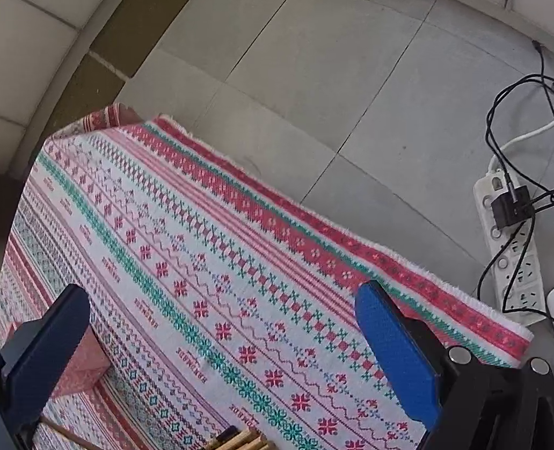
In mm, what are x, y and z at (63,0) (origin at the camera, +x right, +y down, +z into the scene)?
(-660, -719, 710)

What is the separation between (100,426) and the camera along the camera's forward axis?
0.312 metres

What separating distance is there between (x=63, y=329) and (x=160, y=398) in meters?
0.244

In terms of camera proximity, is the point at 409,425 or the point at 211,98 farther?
the point at 211,98

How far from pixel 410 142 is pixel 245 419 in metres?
0.423

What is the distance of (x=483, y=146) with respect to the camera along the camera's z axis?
41.1cm

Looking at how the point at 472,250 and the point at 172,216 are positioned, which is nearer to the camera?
the point at 172,216

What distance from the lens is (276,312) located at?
241mm

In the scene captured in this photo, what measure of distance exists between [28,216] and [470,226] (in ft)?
2.203

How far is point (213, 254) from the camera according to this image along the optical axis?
272 millimetres

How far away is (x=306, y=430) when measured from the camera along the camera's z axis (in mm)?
217

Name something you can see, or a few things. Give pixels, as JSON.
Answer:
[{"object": "power strip", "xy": [513, 238]}]

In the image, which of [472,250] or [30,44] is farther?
[30,44]

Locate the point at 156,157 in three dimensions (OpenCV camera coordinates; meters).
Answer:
(-0.124, -0.070, 0.321)

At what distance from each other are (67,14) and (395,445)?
1.269m

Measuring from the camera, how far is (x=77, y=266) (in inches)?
14.09

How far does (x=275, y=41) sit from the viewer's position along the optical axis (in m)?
0.588

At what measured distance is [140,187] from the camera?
32.1 centimetres
